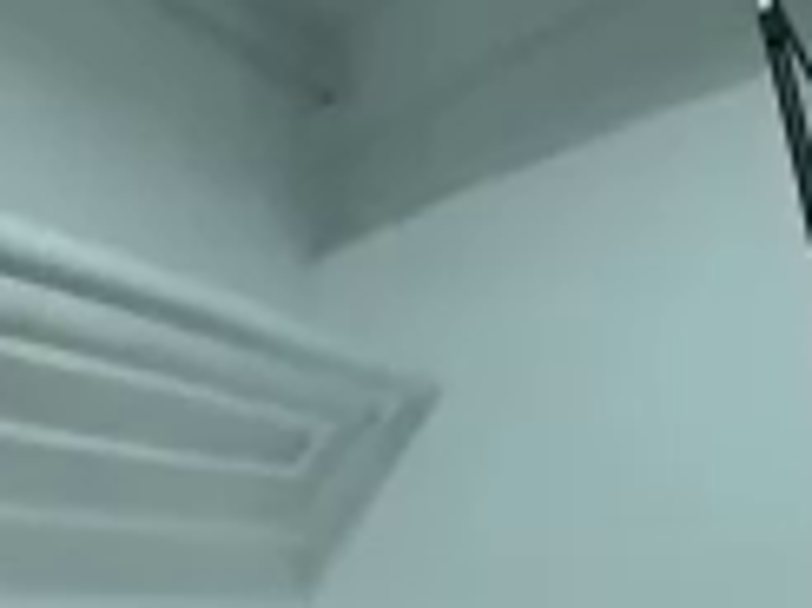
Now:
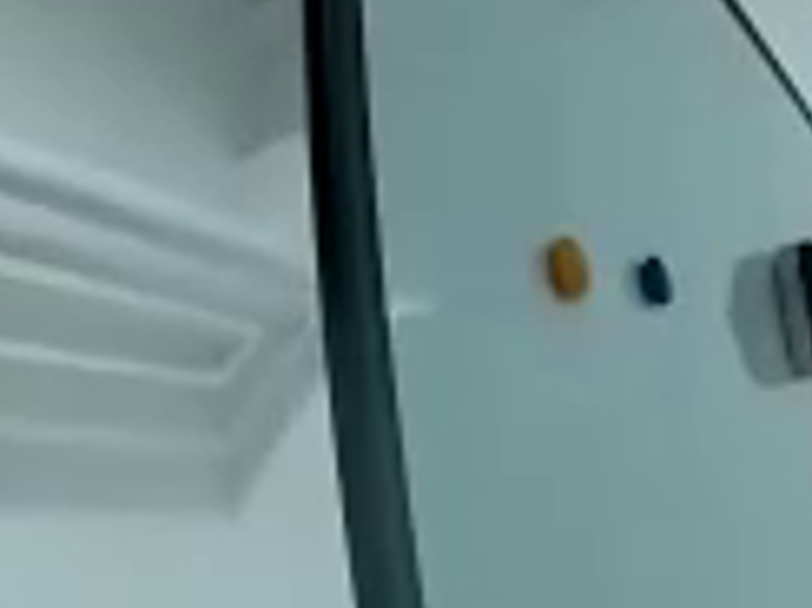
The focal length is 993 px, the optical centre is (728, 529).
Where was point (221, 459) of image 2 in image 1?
[297, 548]
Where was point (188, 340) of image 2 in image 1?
[264, 436]
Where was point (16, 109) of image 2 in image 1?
[104, 216]
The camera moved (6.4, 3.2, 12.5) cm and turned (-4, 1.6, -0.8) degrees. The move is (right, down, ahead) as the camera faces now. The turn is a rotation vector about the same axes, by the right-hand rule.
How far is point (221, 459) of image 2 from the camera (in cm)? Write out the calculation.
Same point in image 1: (297, 548)
Lens distortion: too large to triangulate
Depth ≈ 235.9 cm
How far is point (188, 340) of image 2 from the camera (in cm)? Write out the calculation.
Same point in image 1: (264, 436)
Lens distortion: too large to triangulate
Depth ≈ 226.3 cm
